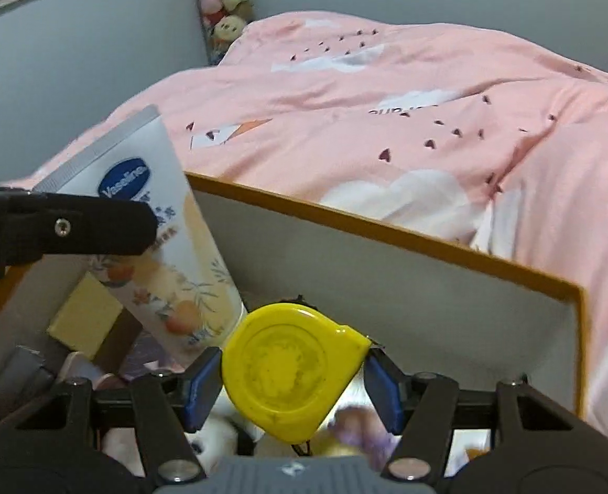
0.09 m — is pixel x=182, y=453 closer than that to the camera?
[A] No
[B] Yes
B

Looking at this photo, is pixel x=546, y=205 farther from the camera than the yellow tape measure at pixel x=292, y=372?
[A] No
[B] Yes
B

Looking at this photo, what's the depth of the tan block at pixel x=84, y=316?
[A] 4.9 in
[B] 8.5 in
B

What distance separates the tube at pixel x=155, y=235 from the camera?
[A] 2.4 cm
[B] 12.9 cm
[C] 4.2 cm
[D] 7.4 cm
B

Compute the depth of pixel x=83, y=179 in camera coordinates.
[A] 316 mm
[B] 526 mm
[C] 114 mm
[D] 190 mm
C

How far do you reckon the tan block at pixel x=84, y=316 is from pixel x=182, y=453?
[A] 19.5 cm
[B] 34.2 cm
A

